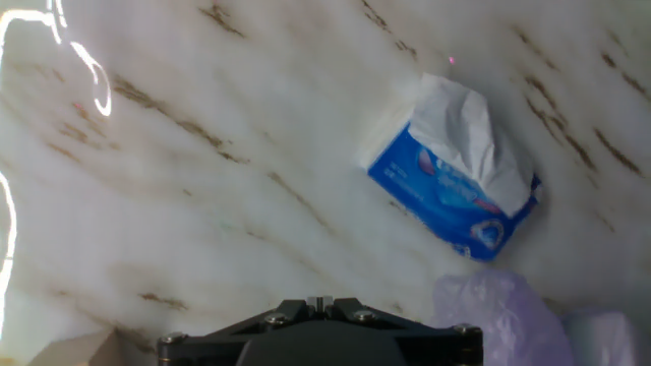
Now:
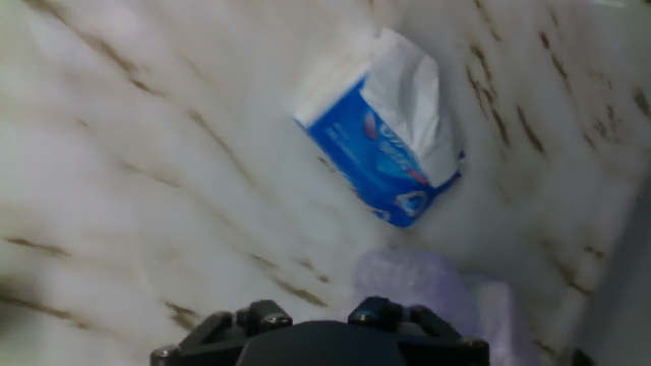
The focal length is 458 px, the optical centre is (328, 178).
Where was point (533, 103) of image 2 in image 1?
[612, 122]
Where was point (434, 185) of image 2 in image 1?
[508, 213]
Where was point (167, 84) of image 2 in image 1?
[248, 152]
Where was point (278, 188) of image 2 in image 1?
[353, 234]
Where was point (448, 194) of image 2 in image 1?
[533, 225]
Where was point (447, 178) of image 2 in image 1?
[521, 205]
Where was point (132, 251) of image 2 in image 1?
[232, 301]
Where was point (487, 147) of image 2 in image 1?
[569, 174]
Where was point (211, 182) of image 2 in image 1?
[292, 233]
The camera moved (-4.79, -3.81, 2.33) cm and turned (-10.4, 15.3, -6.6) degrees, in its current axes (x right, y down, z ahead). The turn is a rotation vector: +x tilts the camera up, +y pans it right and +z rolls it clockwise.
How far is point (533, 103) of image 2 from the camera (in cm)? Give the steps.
In image 1: (612, 122)
Lens distortion: small
With the camera's turn undone = (612, 122) rotated by (10.4, -15.3, 6.6) degrees = (478, 71)
Disparity in x = 478 - 533 = -55 px
Pixels from centre = 478 - 328 = 150 px
Depth = (focal length × move right - pixels from centre × move ahead) / disparity = (458 × (-4.79) - 150 × 2.33) / (-55) = (-2193.82 - 349.5) / (-55) = -2543.32 / (-55) = 46.2 cm
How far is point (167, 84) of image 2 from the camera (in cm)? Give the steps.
In image 1: (248, 152)
Lens distortion: small
With the camera's turn undone = (248, 152) rotated by (10.4, -15.3, 6.6) degrees = (117, 42)
Disparity in x = 117 - 167 = -50 px
Pixels from centre = 117 - 328 = -211 px
Depth = (focal length × move right - pixels from centre × move ahead) / disparity = (458 × (-4.79) - (-211) × 2.33) / (-50) = (-2193.82 - (-491.63)) / (-50) = -1702.19 / (-50) = 34.0 cm
